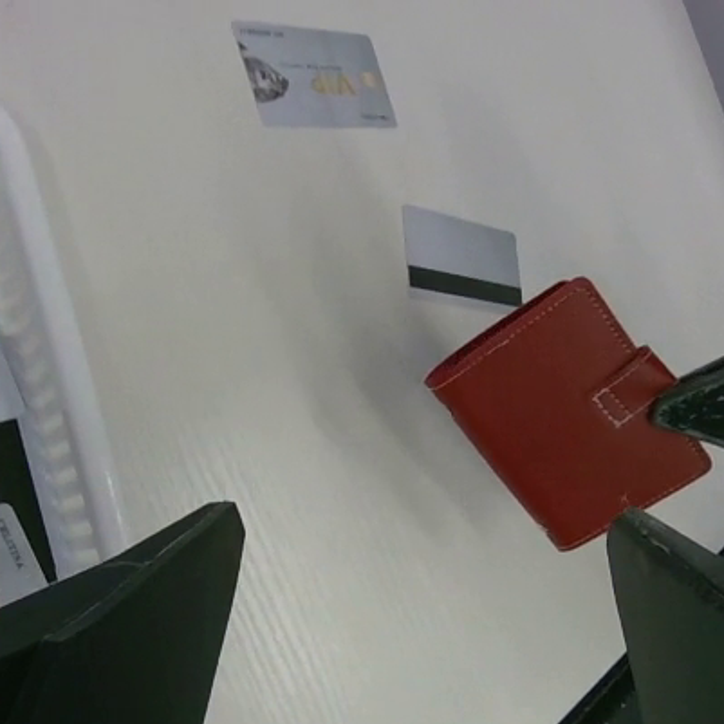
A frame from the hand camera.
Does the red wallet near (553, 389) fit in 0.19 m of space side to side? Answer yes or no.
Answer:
Yes
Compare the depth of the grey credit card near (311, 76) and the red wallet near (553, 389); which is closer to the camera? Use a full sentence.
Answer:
Out of the grey credit card near (311, 76) and the red wallet near (553, 389), closest to the camera is the red wallet.
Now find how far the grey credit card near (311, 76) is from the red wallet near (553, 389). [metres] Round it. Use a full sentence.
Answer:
As the crow flies, the red wallet near (553, 389) to the grey credit card near (311, 76) is 0.21 m.
